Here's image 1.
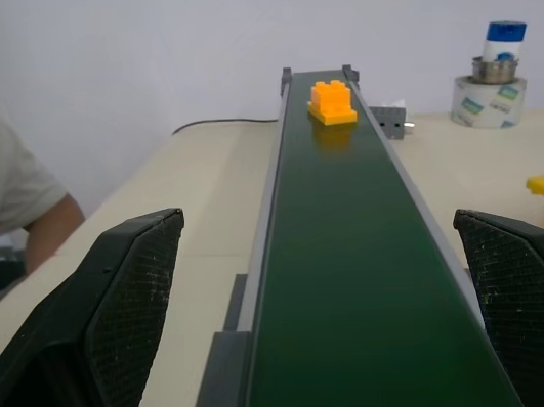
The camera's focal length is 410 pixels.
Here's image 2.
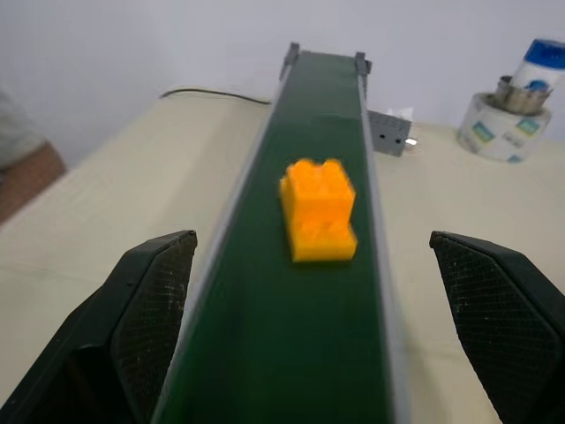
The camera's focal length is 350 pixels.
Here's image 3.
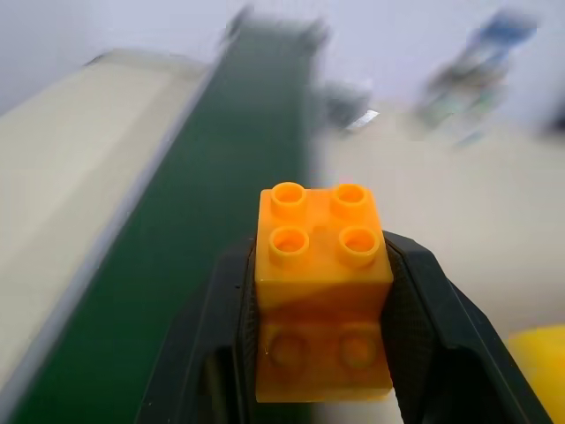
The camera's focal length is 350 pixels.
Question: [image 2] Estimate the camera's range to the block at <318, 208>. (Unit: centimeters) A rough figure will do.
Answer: about 16 centimetres

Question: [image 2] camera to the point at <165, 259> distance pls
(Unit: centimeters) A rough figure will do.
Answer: about 8 centimetres

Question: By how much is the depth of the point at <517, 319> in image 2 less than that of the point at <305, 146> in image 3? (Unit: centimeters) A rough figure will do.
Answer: 16 centimetres

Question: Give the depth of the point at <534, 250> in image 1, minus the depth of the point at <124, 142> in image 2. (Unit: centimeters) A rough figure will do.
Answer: -35 centimetres

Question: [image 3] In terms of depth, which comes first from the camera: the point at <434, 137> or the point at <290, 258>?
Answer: the point at <290, 258>

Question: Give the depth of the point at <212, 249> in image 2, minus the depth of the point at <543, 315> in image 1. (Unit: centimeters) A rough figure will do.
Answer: 10 centimetres

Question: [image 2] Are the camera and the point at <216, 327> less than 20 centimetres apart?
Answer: yes

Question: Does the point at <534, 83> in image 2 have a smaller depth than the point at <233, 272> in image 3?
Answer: no

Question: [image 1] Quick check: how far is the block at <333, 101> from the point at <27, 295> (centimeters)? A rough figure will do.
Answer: about 30 centimetres

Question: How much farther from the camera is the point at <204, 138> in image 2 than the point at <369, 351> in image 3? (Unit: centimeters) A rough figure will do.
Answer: 36 centimetres

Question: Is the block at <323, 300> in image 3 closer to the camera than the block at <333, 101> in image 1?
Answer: yes

